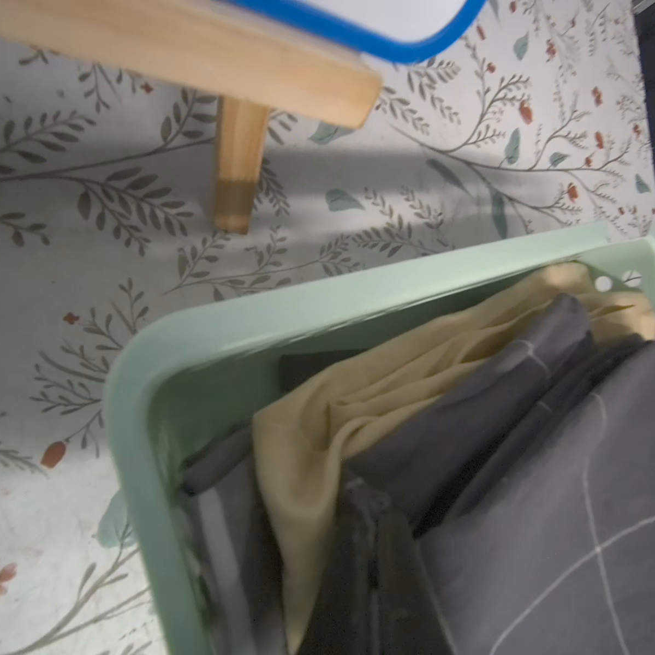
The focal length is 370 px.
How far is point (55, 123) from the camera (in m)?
0.135
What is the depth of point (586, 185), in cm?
31.8
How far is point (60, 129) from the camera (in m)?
0.135
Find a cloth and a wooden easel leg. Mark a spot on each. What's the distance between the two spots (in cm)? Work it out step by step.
Cloth: at (394, 392), depth ≈ 11.4 cm
Wooden easel leg: at (242, 117), depth ≈ 11.7 cm
Offset in the image plane ≈ 9.5 cm
Depth offset = 11.7 - 11.4 = 0.3 cm
Distance = √(offset in the image plane² + depth offset²) = √(9.5² + 0.3²) = 9.5 cm
